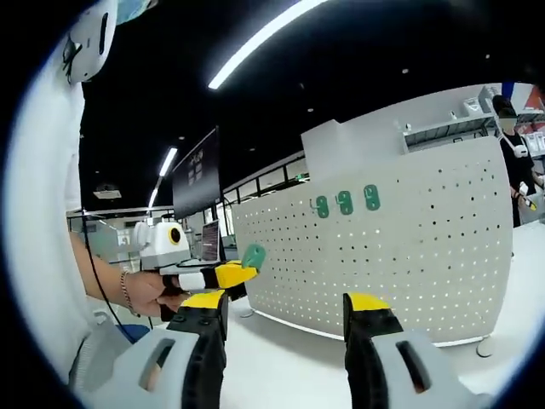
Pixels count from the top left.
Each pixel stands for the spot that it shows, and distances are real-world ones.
distance from the spot at column 349, row 288 to the spot at column 382, row 165?
9.4 inches
The spot at column 271, row 231 or the spot at column 311, row 111, which one's closer?
the spot at column 271, row 231
Guess how far the spot at column 160, row 141 is from the lens.
96.8 inches
please estimate depth for the spot at column 150, row 207
184.0 inches
What's the distance to the spot at column 349, row 288 from the camera position?
12.5 inches
Which is nearer to the camera, would you say: the spot at column 382, row 165 or the spot at column 340, row 255?
the spot at column 382, row 165
how far the spot at column 150, row 207 from the spot at column 271, row 231
234.5 inches
